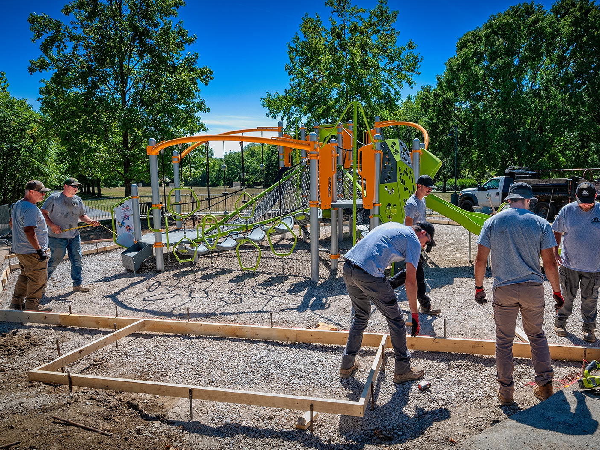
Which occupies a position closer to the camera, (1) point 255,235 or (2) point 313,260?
(2) point 313,260

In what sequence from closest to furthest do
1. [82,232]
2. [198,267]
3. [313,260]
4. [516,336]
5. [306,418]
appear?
[306,418] → [516,336] → [313,260] → [198,267] → [82,232]

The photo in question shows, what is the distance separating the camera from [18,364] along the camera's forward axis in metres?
5.08

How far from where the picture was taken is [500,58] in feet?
79.7

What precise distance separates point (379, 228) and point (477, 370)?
1.97m

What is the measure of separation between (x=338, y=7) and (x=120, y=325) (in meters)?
21.9

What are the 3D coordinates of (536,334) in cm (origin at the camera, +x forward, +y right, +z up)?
(343, 214, -99)

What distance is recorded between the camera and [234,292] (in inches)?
312

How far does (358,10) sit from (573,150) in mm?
16561

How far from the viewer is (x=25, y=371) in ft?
16.0

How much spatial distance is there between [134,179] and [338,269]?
13946 millimetres

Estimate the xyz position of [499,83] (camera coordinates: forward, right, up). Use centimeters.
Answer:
(2443, 1251, 886)

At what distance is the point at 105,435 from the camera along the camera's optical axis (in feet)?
11.2

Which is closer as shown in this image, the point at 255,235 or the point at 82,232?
the point at 255,235

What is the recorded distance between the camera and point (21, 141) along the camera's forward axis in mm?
19413

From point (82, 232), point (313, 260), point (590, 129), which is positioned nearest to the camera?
point (313, 260)

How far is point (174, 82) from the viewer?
19.3m

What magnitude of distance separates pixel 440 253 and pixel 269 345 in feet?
24.1

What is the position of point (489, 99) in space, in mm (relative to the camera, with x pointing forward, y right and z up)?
(25448, 12399, 8181)

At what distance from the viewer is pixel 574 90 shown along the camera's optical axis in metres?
22.9

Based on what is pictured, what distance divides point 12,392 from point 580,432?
5.20m

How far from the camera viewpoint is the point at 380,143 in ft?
26.5

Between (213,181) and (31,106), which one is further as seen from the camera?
(213,181)
